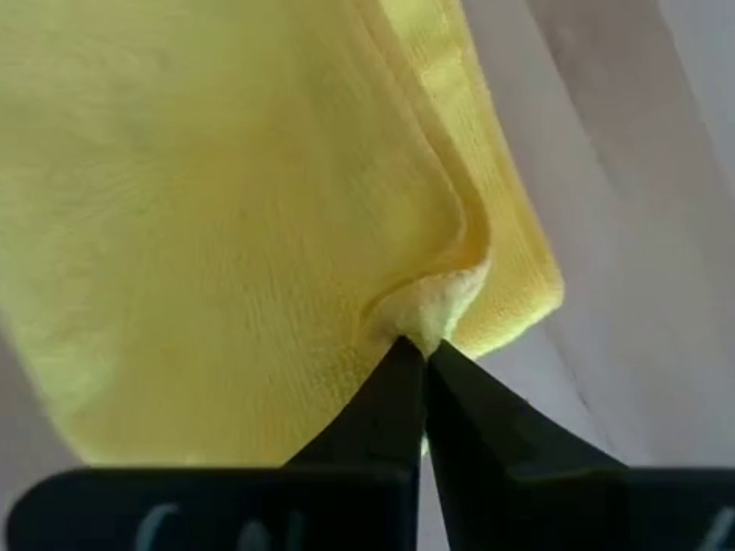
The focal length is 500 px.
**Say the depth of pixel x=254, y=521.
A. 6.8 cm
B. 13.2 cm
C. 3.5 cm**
C.

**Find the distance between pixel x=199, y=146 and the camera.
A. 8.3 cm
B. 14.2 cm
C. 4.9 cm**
B.

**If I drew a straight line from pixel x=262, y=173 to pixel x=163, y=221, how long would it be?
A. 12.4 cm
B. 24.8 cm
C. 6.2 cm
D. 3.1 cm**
D.

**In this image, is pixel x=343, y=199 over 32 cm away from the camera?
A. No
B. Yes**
A.

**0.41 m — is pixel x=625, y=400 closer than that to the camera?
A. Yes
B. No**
A.

